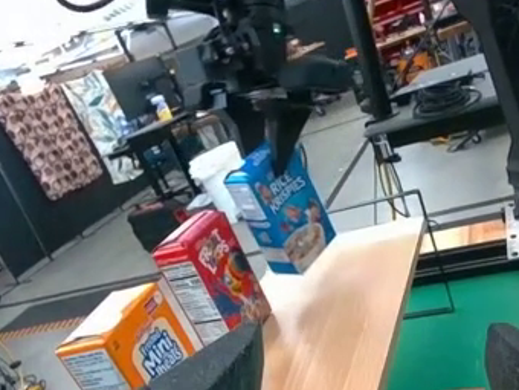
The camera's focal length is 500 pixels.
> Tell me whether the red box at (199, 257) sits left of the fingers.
Yes.
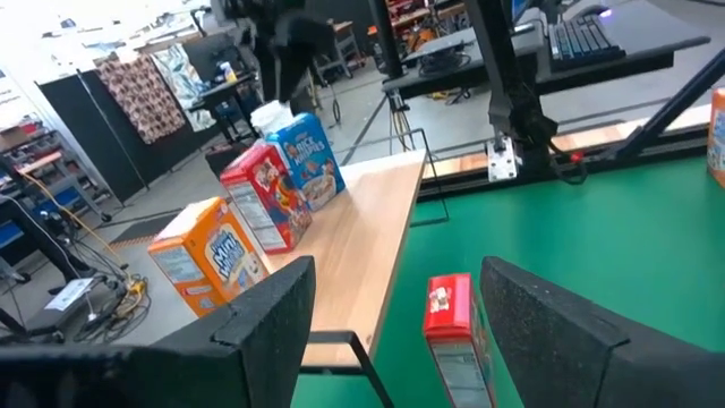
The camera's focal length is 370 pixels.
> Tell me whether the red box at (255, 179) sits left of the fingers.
Yes.
